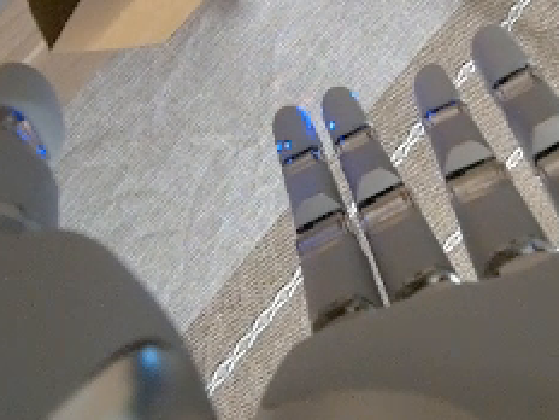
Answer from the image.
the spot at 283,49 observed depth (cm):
53.7
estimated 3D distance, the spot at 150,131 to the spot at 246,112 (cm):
9.3
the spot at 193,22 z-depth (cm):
53.1
